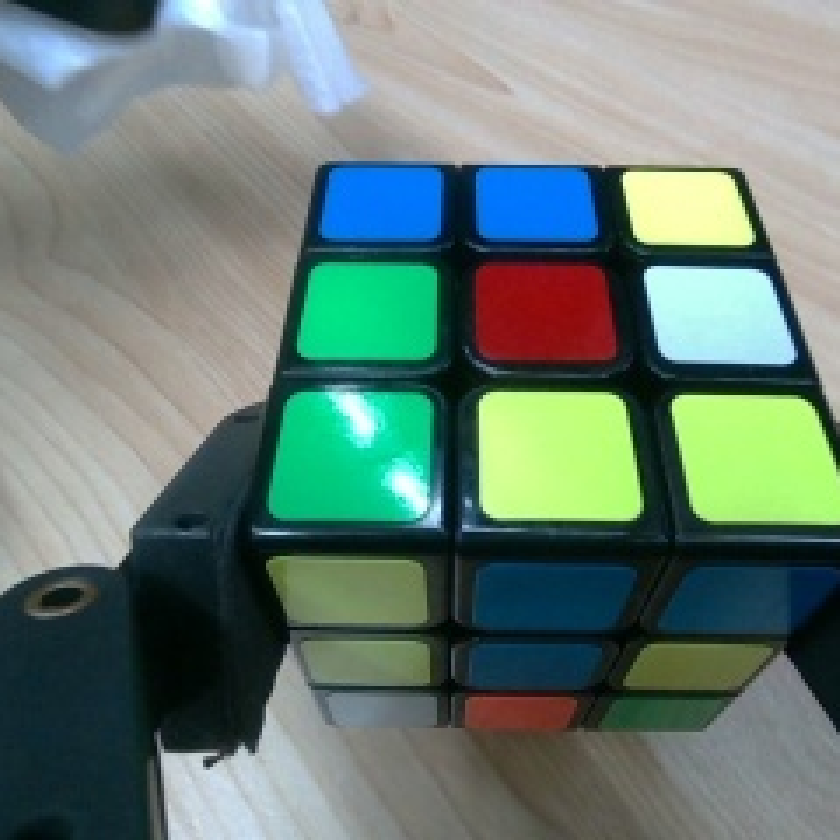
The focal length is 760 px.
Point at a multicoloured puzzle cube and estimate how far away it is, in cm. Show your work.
Location: (558, 530)
Edge pixels: (264, 448), (838, 448)
Size in the image = 838 - 264 = 574 px
True size: about 5.0 cm
Depth = focal length * true size / size in the image = 760 * 5.0 / 574 = 6.6 cm
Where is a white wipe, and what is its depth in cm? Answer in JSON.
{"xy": [68, 75], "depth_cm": 15.8}
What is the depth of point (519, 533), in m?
0.06
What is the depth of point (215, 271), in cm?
22.6
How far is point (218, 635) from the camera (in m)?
0.06
